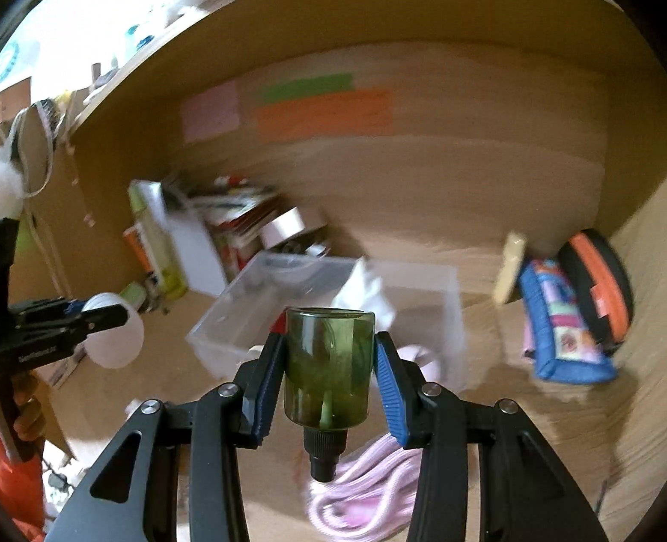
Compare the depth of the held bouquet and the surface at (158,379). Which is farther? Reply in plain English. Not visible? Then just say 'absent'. absent
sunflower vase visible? No
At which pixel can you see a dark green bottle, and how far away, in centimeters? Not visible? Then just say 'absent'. (328,369), 9.3 centimeters
